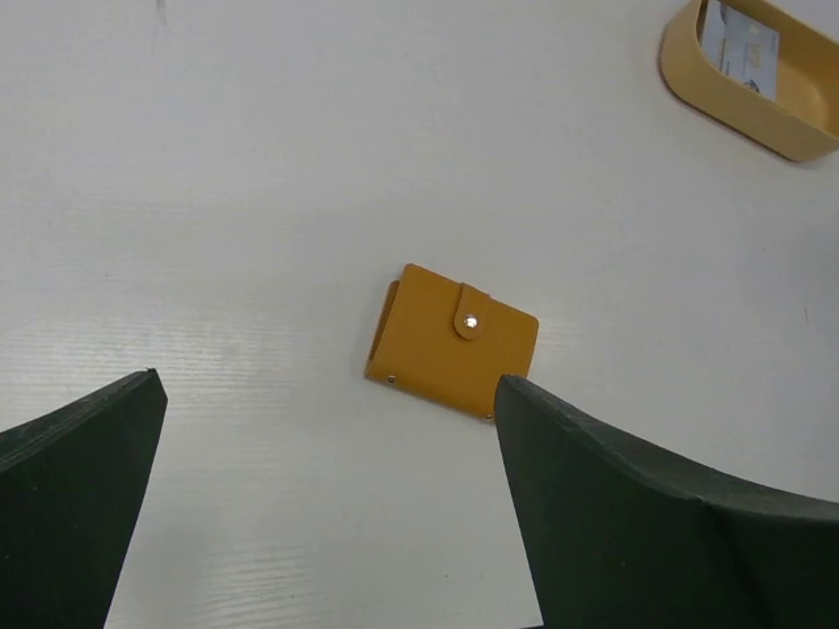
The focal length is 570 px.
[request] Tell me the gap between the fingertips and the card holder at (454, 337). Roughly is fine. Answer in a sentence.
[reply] The card holder at (454, 337) lies roughly 9 in from the fingertips.
